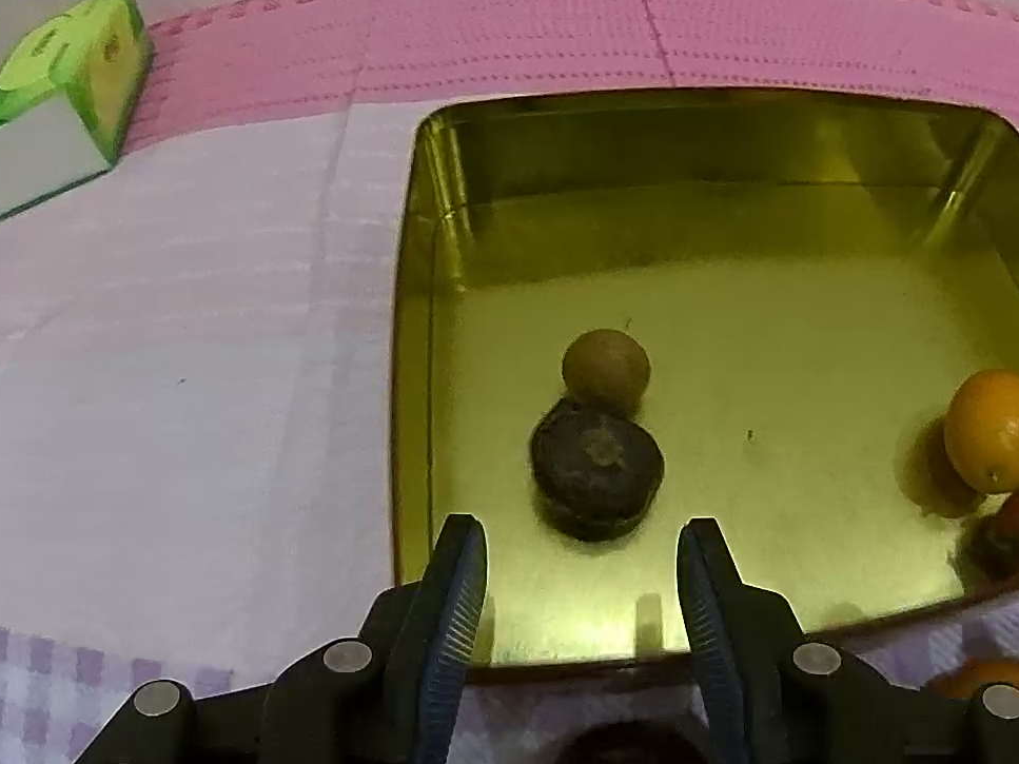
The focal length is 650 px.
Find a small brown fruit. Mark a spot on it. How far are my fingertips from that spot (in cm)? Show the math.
Where the fingertips would meet: at (574, 534), depth ≈ 13.1 cm
Small brown fruit: at (604, 367), depth ≈ 18.4 cm
Forward = object depth − fingertip depth = 18.4 − 13.1 = 5.3 cm
Right of the fingertips ≈ 0.8 cm
Down from the fingertips ≈ -3.4 cm
Total distance = √(forward² + right² + down²) = √(5.3² + 0.8² + (-3.4)²) = 6.3 cm
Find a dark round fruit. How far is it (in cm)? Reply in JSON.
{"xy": [596, 475], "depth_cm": 16.4}
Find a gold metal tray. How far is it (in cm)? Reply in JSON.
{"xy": [459, 159], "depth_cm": 22.0}
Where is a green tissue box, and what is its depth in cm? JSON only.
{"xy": [54, 117], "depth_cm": 23.2}
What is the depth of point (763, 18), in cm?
33.5
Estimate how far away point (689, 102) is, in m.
0.215
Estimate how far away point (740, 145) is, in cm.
23.4
